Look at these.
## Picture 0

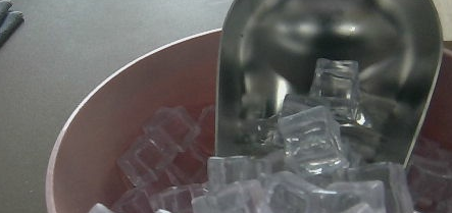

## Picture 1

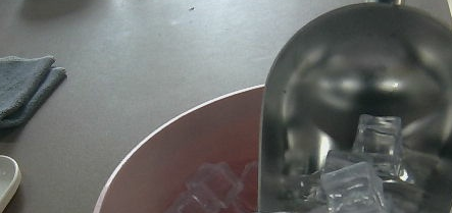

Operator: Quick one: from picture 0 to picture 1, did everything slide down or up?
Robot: Down
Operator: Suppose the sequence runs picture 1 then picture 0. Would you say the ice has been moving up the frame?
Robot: Yes
